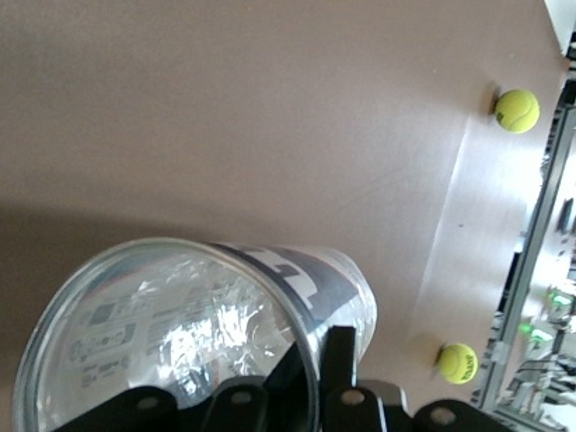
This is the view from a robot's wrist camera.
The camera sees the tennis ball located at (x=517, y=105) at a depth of 83.8 centimetres.
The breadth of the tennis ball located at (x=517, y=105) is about 6.6 centimetres.
